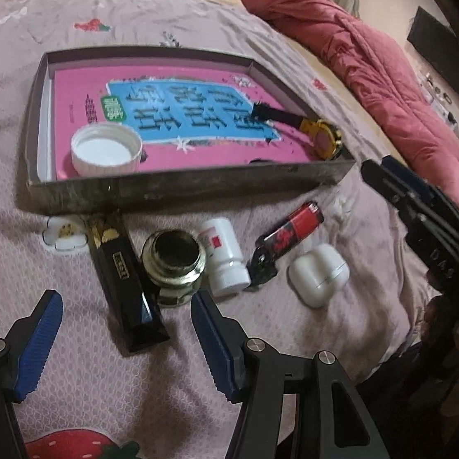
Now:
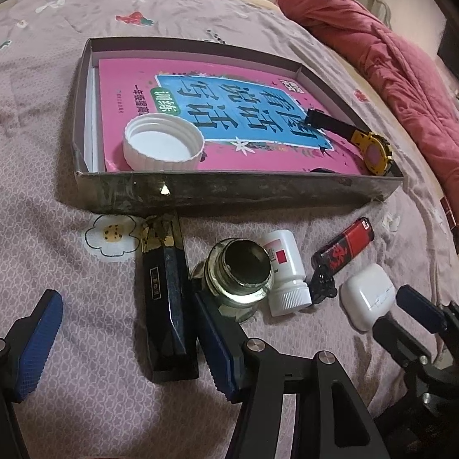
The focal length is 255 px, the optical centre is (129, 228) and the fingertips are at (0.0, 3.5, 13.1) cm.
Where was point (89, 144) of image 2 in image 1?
[43, 155]
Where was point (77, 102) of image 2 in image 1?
[31, 119]
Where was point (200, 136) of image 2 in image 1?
[140, 140]
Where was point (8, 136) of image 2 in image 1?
out of view
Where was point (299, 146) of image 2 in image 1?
[243, 139]
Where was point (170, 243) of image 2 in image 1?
[114, 236]
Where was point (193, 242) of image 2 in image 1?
[135, 235]
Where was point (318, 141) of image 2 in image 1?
[264, 133]
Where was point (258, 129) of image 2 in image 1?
[201, 127]
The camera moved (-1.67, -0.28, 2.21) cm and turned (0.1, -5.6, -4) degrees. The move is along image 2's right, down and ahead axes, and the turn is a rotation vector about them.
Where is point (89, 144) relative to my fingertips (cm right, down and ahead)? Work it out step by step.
Same point in image 1: (43, 155)
Lens distortion: too large to triangulate
Depth by eye ≈ 15.8 cm
Right of the camera ≈ -2.6 cm
Down from the camera ≈ -5.4 cm
Offset = (right, down, depth) - fingertips = (-2.6, -5.4, 15.8) - (0.0, 3.5, 13.1) = (-2.6, -8.9, 2.7) cm
If I closed now, would that point be between the fingertips? no
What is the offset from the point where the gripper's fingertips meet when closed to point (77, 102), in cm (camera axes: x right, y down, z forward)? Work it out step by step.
Same point in image 1: (31, 119)
Lens distortion: too large to triangulate
Depth by eye ≈ 15.4 cm
Right of the camera ≈ -3.5 cm
Down from the camera ≈ -8.4 cm
Offset = (right, down, depth) - fingertips = (-3.5, -8.4, 15.4) - (0.0, 3.5, 13.1) = (-3.5, -11.9, 2.3) cm
If I closed now, would that point be between the fingertips? no
